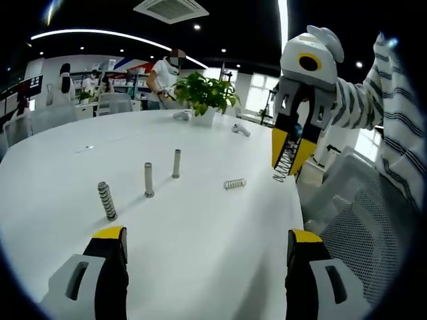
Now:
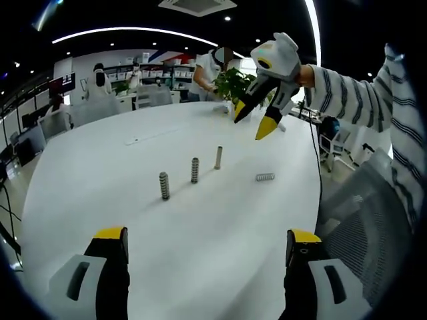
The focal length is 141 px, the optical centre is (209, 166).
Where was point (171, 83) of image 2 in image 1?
[133, 93]
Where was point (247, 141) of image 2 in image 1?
[209, 146]
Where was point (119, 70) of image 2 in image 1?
[84, 76]
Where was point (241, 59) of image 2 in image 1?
[205, 69]
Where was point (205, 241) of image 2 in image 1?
[170, 274]
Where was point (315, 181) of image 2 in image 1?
[291, 183]
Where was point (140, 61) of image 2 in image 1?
[106, 68]
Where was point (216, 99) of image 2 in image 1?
[176, 107]
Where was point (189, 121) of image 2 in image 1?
[147, 128]
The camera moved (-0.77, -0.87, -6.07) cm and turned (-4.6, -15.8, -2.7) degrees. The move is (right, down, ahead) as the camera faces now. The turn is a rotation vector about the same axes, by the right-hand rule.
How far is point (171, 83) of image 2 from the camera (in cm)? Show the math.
Match in image 1: (133, 93)
Lens distortion: too large to triangulate
Depth by eye: about 378.6 cm
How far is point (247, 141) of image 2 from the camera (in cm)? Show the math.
Match in image 1: (209, 146)
Lens distortion: small
Without the rotation = (209, 146) rotated by (4.6, 15.8, 2.7) degrees = (251, 134)
Disparity in y = 134 - 141 = -7 px, too small to triangulate
Depth by eye: about 54.5 cm
